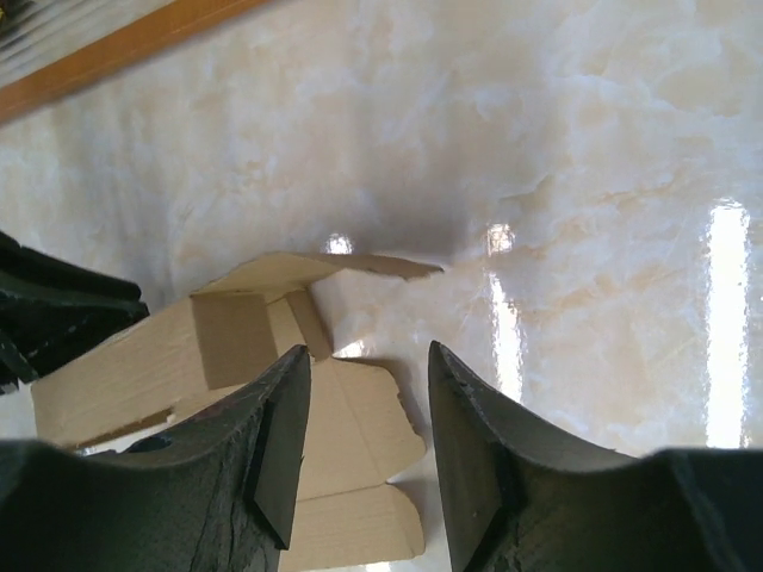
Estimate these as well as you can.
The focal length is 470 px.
- How far are the tips of the gripper jaws from the cardboard at (194, 352)?
A: 6 cm
B: 12 cm
C: 3 cm
- B
